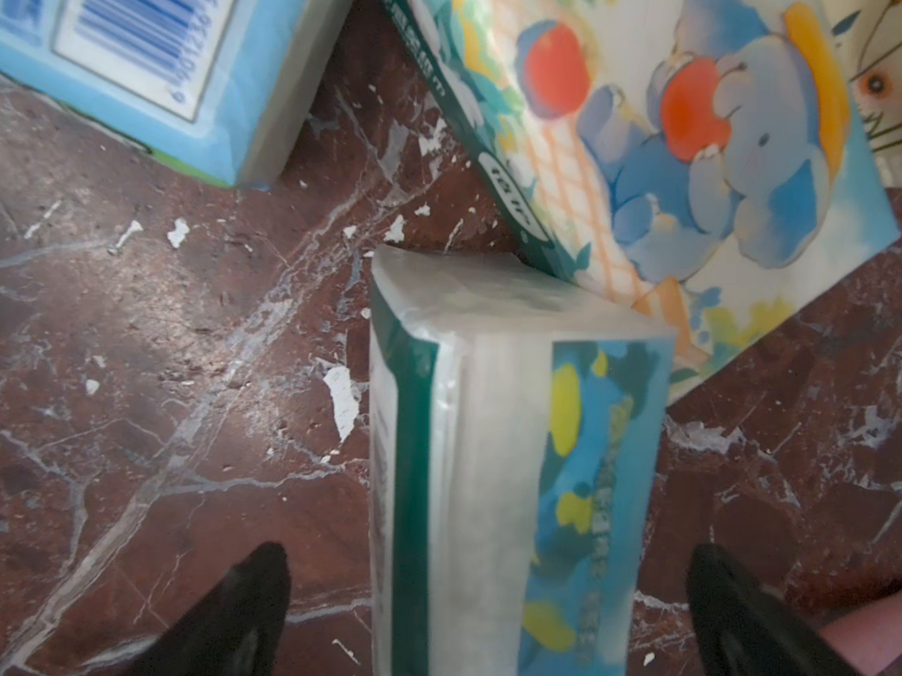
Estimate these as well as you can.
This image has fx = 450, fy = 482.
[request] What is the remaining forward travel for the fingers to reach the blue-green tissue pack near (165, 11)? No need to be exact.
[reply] 34 millimetres
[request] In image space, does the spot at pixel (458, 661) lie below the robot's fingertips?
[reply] yes
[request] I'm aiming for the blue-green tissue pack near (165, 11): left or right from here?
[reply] left
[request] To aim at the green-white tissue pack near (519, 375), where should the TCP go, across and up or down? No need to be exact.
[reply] right: 5 millimetres, up: 43 millimetres
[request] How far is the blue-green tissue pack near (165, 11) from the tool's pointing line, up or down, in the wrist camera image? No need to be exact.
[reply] up: 96 millimetres
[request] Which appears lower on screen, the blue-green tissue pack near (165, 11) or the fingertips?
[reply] the fingertips
